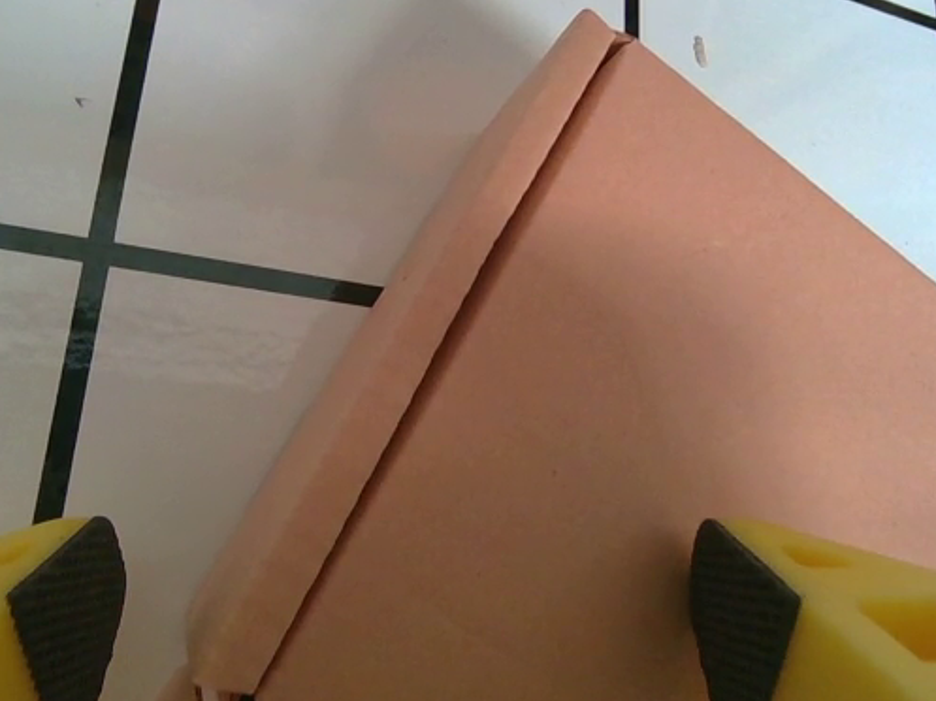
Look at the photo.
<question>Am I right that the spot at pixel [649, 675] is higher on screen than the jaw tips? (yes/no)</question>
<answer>no</answer>
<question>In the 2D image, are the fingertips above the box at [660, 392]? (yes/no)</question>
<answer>no</answer>
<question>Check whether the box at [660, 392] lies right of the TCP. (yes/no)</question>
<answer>yes</answer>
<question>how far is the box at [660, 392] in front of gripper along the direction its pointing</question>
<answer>1.2 cm</answer>
